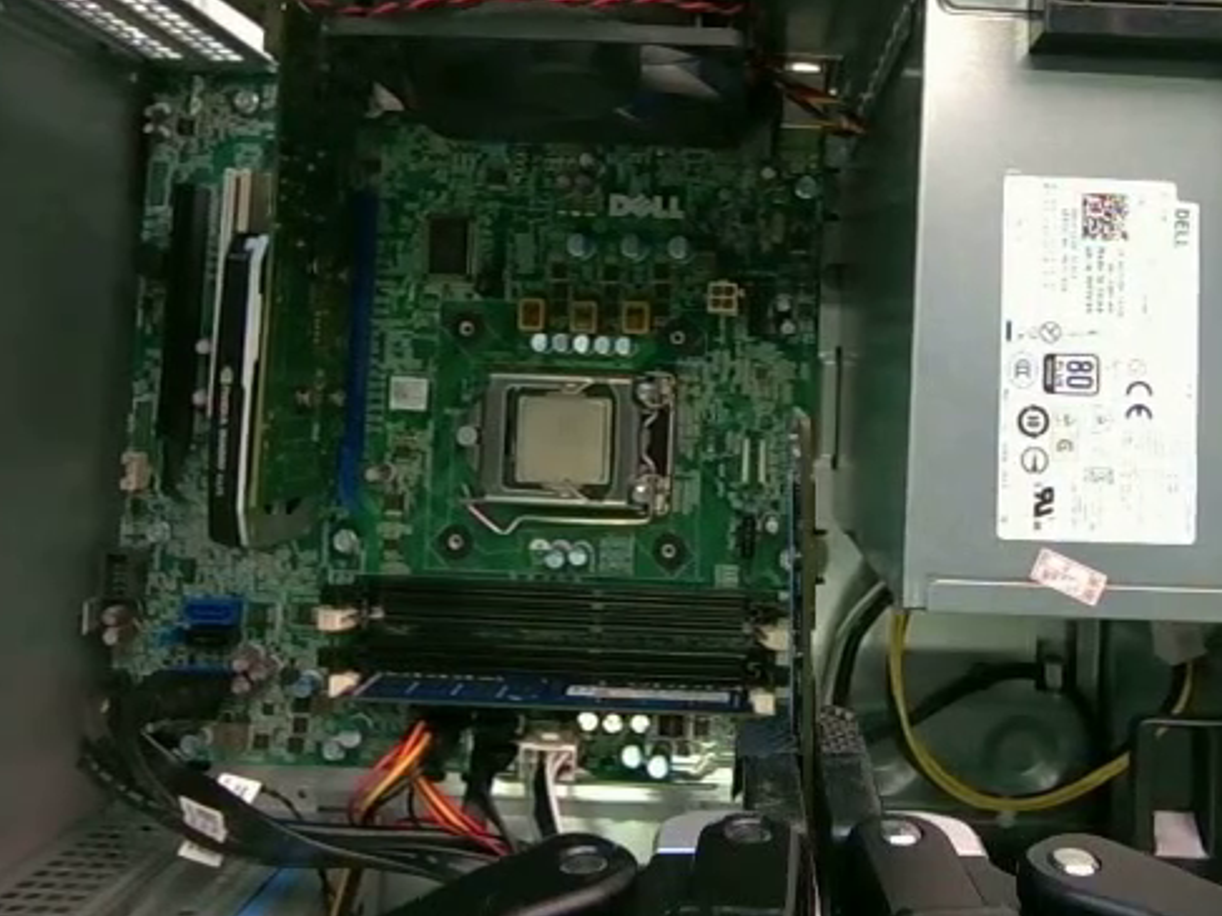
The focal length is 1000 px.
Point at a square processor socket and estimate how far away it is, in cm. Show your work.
Location: (570, 440)
Edge pixels: (483, 438), (671, 443)
Size in pixels = sqrt((671 - 483)^2 + (443 - 438)^2) = 188 px
Actual size: about 6.6 cm
Depth = focal length * actual size / size in pixels = 1000 * 6.6 / 188 = 35.1 cm
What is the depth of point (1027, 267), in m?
0.213
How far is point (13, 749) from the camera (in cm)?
30.4
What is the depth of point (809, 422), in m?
0.354
